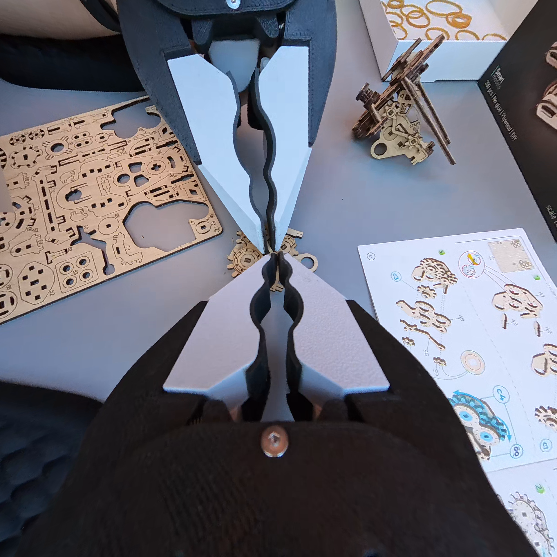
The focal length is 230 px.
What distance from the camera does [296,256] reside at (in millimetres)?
176

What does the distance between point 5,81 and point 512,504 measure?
1.677 ft

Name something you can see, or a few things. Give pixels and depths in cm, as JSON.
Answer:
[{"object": "partly built wooden model", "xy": [401, 120], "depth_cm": 18.4}, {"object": "dark product box", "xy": [527, 120], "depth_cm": 20.2}]

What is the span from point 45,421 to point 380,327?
0.173 meters

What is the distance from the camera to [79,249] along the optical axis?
0.561 ft

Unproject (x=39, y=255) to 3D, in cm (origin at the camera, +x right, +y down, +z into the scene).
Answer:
(-17.2, -1.6, 16.8)

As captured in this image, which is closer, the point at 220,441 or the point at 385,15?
the point at 220,441

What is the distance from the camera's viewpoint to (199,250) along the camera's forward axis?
0.177 metres

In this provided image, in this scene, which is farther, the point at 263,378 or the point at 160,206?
the point at 160,206

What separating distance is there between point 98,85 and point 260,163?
0.570 ft

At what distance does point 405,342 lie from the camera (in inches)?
6.19

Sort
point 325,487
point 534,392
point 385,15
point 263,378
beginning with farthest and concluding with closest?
point 385,15, point 534,392, point 263,378, point 325,487

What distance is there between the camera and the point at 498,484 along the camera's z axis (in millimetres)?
135

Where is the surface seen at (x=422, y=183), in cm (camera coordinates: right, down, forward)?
(12.5, -8.3, 20.4)

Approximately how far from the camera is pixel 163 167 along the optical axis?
0.645 feet

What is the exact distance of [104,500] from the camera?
0.138 ft

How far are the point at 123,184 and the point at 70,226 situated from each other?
0.166 ft

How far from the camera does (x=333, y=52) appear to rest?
0.359 feet
